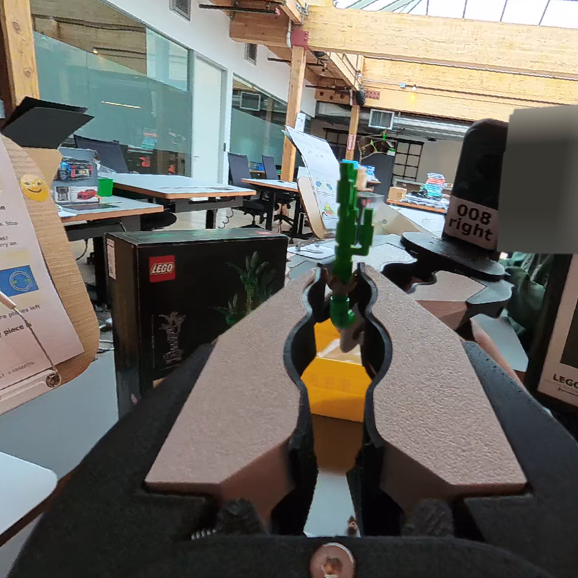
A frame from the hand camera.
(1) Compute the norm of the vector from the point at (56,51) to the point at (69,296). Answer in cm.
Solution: ~506.8 cm
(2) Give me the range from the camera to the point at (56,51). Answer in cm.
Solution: It's about 436.4 cm away.
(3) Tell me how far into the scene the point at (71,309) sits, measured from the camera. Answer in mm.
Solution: About 414 mm from the camera.
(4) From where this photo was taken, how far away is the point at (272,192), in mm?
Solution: It's about 4680 mm away.
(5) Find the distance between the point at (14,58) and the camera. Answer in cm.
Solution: I'd estimate 263.9 cm.
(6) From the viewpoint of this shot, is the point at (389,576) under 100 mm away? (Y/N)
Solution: Y
